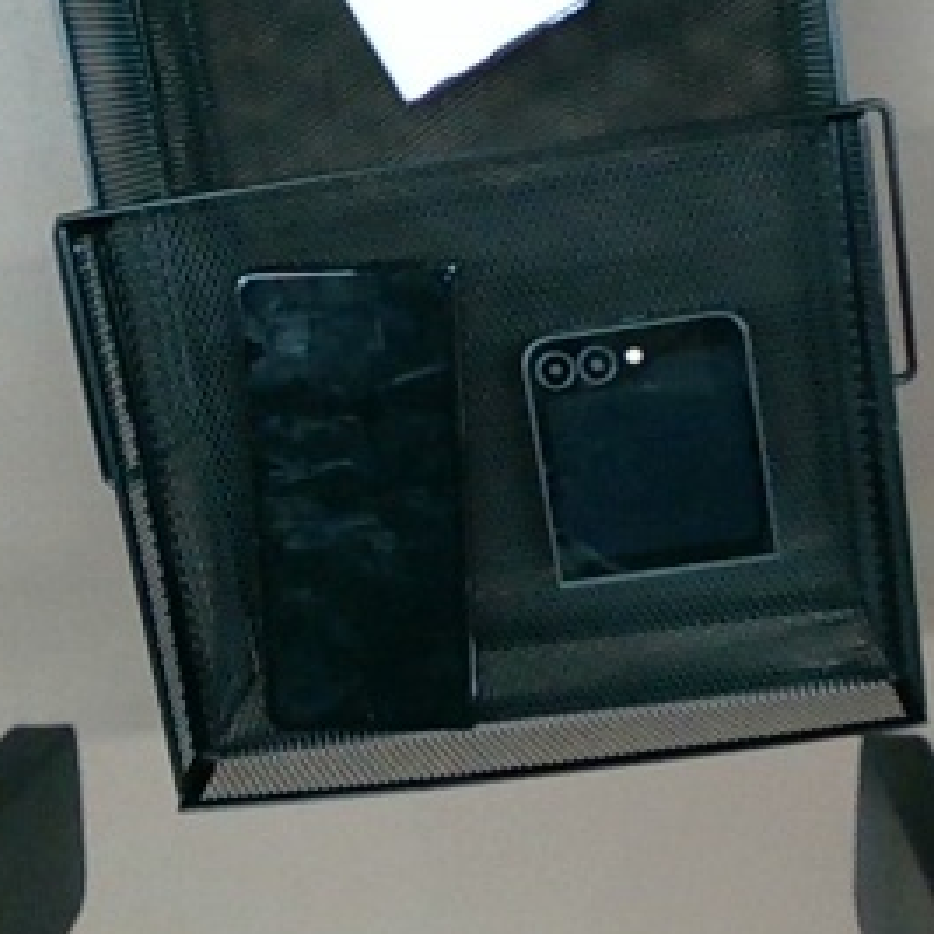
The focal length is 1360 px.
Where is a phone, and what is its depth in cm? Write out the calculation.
Position in the image: (348, 344)
Endpoints: (345, 270), (370, 728)
Span in pixels = sqrt((370 - 345)^2 + (728 - 270)^2) = 459 px
Physical span ≈ 15.4 cm
Depth = focal length * physical span / span in pixels = 1360 * 15.4 / 459 = 45.6 cm
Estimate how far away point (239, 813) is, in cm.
60.6
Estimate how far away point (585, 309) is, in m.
0.56
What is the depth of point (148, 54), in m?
0.50
